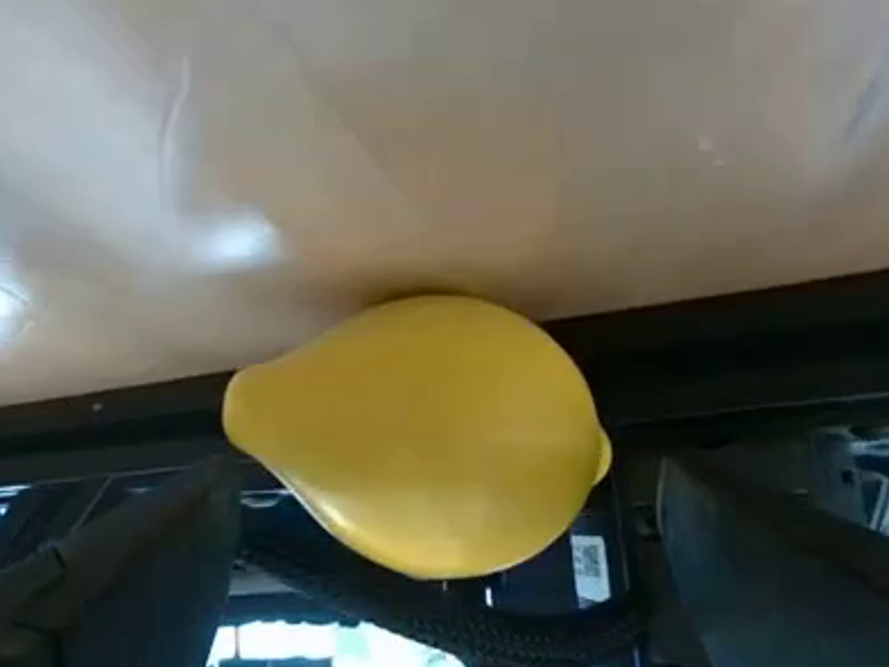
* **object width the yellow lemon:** 5 cm.
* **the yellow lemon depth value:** 11 cm.
